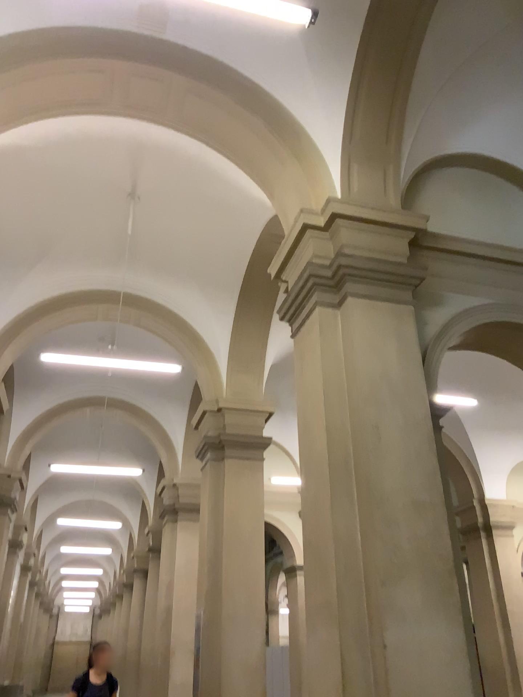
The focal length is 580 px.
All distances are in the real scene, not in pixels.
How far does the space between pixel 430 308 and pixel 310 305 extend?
1.00 m

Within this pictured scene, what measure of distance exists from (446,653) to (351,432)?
1.38 m

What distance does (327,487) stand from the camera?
3850 mm

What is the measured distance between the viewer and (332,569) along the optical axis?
11.9ft

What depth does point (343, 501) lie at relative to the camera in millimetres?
3760

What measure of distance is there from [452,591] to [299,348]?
1990mm

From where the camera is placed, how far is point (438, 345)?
4.59 metres

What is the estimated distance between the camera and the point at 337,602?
3547mm

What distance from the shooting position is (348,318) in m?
4.22

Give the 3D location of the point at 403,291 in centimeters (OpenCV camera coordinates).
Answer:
(108, -43, 448)

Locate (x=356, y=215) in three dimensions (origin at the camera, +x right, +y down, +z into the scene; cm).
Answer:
(75, -105, 464)

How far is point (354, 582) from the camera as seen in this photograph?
3547mm

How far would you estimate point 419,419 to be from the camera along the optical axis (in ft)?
13.2

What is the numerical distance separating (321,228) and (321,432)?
164 cm

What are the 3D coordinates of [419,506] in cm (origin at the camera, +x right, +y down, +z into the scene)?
(99, 101, 367)

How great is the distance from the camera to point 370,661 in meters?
3.33
